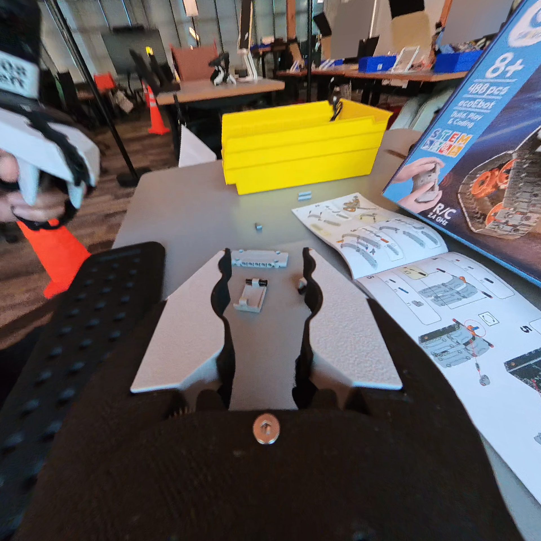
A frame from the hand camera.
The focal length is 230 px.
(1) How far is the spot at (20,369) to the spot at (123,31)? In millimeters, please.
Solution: 7719 millimeters.
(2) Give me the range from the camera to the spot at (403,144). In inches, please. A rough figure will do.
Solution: 22 inches.
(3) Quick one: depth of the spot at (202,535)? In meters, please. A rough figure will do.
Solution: 0.04 meters.
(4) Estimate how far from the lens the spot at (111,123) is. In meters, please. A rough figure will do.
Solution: 2.16 meters.
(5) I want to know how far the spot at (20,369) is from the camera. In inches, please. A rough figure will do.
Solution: 9 inches.
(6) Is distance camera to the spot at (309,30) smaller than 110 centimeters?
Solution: No.
